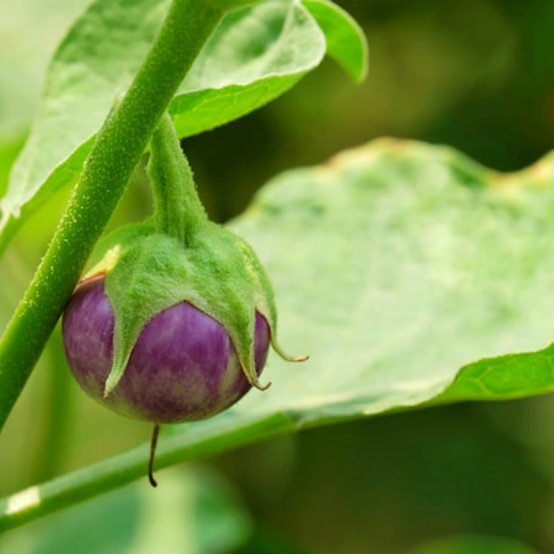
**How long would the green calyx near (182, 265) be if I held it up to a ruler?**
5.0 centimetres

